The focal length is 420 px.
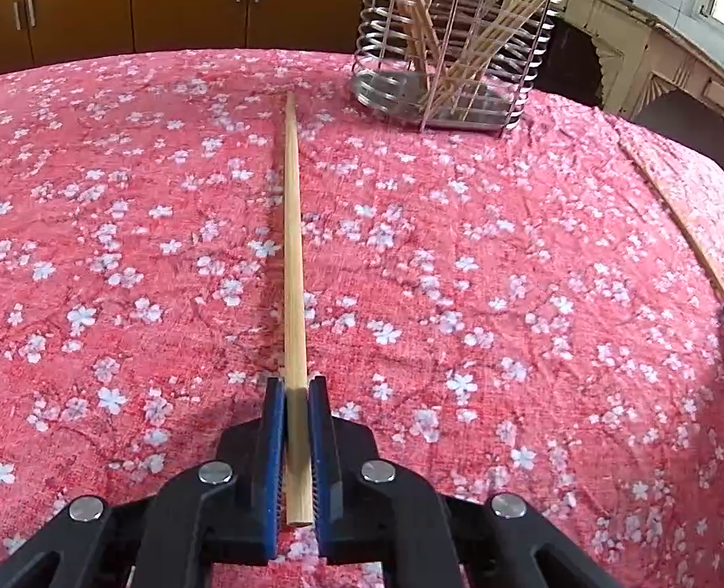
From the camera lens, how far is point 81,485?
94 millimetres

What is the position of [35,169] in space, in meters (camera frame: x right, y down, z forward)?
(-0.182, -0.072, 0.177)

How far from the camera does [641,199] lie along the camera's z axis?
0.303 m

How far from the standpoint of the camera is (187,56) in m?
0.302

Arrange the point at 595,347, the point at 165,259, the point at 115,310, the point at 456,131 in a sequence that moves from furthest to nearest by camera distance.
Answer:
the point at 456,131 → the point at 595,347 → the point at 165,259 → the point at 115,310

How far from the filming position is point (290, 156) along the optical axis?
0.211m

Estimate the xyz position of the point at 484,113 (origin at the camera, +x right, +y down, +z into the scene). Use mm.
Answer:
(94, -131, 281)

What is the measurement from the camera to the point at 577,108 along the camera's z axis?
1.388 feet

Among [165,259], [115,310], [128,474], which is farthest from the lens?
[165,259]

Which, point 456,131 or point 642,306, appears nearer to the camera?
point 642,306

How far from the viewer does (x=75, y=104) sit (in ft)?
0.743

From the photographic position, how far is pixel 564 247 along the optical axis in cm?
22.0

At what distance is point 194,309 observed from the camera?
14.4cm

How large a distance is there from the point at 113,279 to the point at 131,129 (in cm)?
12.7

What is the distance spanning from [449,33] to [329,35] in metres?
1.209

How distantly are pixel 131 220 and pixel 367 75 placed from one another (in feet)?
0.635

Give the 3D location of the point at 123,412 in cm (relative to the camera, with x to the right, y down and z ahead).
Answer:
(-7.4, 3.8, 11.3)

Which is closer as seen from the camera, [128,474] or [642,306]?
[128,474]

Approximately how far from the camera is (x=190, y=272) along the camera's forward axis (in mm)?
154

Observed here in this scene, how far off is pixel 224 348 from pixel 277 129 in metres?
0.156

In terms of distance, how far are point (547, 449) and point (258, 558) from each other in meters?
0.116

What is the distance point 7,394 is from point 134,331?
54 millimetres

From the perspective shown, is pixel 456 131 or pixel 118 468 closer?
pixel 118 468
